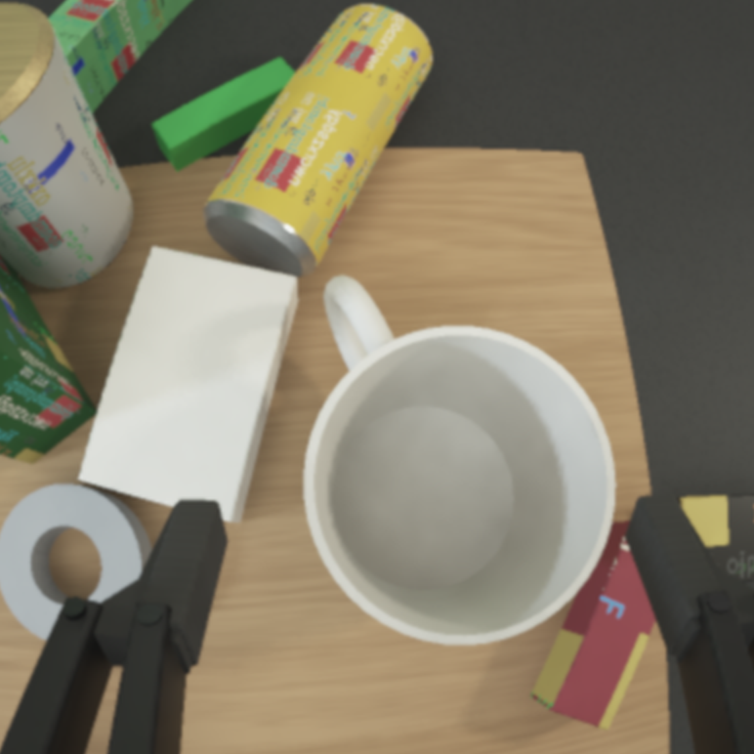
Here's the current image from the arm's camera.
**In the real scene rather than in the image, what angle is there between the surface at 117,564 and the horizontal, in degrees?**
0

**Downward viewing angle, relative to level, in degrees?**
75

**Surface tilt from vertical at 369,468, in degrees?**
90

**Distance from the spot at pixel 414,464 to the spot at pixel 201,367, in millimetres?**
94

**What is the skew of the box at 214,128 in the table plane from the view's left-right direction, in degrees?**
36

